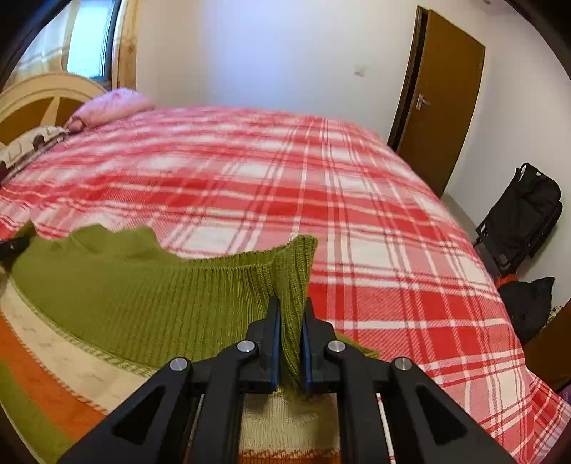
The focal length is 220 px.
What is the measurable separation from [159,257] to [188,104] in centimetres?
222.5

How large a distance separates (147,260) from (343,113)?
2.057 metres

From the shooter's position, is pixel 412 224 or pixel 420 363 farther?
pixel 412 224

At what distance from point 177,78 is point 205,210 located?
7.318 ft

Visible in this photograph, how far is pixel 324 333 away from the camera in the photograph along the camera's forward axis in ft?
0.281

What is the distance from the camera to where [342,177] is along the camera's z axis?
1.101 ft

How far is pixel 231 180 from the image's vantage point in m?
0.283

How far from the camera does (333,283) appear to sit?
0.170 meters

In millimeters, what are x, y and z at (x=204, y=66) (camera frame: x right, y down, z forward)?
(-768, -1660, 1413)

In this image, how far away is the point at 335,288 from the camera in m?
0.166

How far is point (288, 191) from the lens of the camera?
0.903ft

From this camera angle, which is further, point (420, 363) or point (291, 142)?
point (291, 142)

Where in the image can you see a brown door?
(439,107)

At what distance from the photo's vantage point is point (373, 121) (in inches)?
66.90

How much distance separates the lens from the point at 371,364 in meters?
0.068

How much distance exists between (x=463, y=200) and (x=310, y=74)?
6.466ft

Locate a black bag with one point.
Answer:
(520, 214)

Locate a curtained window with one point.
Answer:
(89,36)

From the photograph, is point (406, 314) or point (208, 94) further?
point (208, 94)

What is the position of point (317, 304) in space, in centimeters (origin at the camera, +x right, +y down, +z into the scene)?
(2.2, 4.3, 15.4)
